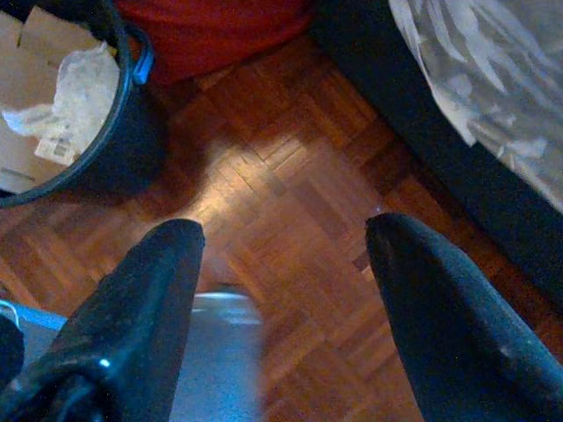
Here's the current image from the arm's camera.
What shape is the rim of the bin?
The rim is rounded, like a circle or an oval.
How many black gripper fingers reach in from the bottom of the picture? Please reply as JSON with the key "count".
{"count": 2}
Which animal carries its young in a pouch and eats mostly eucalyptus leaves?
The koala carries its young in a pouch and eats mostly eucalyptus leaves.
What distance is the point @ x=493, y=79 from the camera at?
In this image, the depth of the point @ x=493, y=79 is roughly 41.1cm.
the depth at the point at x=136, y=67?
Looking through the camera, the point at x=136, y=67 is about 46.5cm away.
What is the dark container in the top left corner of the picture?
It is a dark bin with cardboard and crumpled white material inside.
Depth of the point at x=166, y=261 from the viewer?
Along the camera's viewing axis, the point at x=166, y=261 is 7.2cm out.
